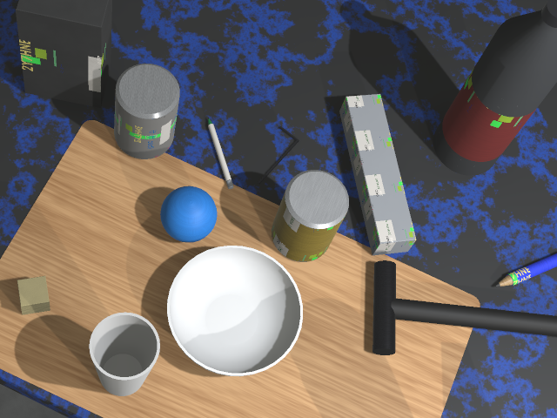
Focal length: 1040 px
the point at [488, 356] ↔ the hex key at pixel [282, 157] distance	0.352 m
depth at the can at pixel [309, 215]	1.168 m
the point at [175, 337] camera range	1.156 m
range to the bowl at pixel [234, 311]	1.219 m
